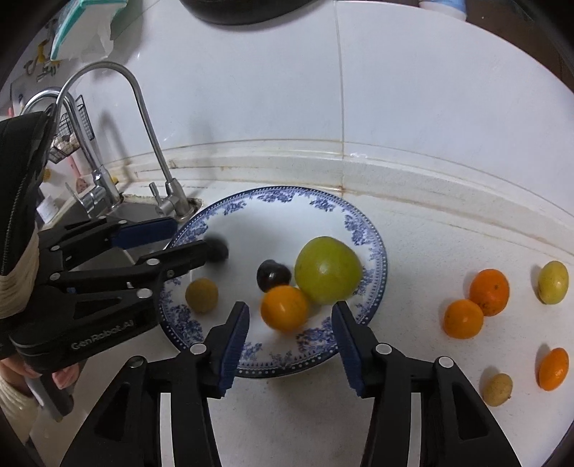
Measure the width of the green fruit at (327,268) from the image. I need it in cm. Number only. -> 4.7
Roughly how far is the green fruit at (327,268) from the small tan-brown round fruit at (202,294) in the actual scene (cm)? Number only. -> 9.9
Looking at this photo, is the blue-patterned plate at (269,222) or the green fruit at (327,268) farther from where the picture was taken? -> blue-patterned plate
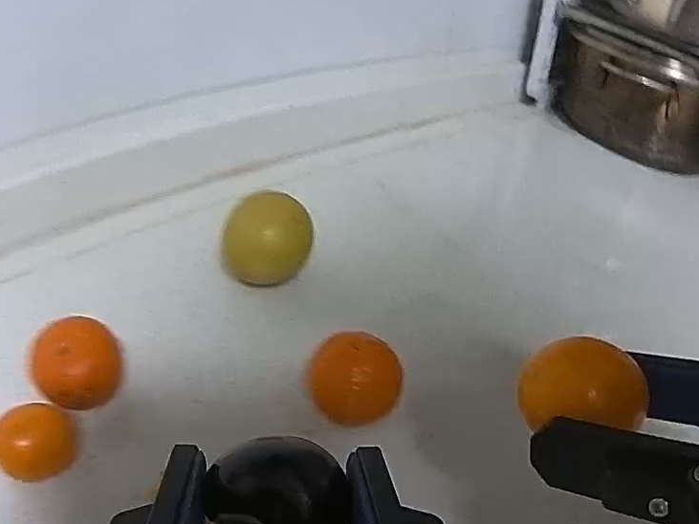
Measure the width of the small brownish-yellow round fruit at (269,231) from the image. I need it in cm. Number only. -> 4.7
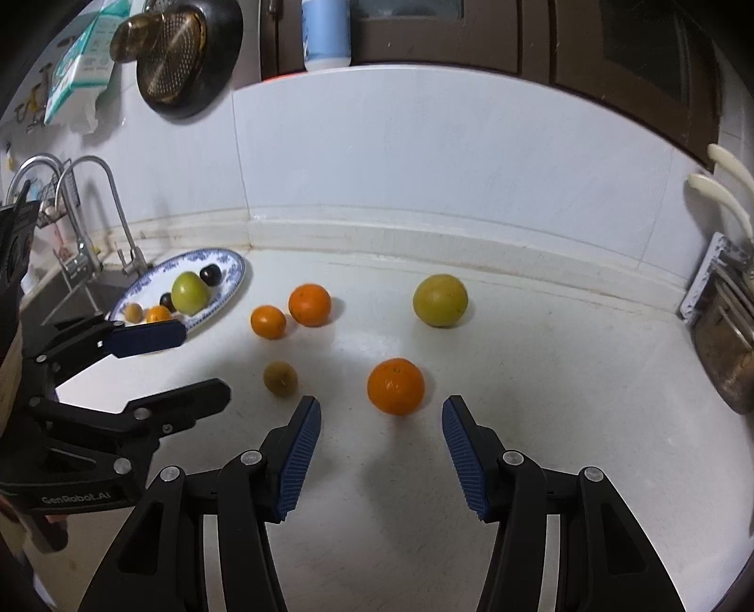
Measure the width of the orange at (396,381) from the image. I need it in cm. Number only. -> 3.9
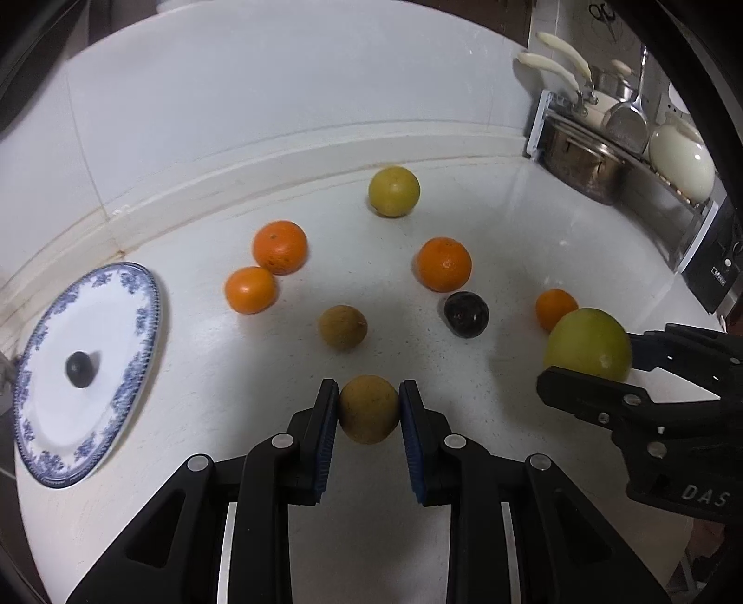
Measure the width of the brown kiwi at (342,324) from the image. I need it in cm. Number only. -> 2.7
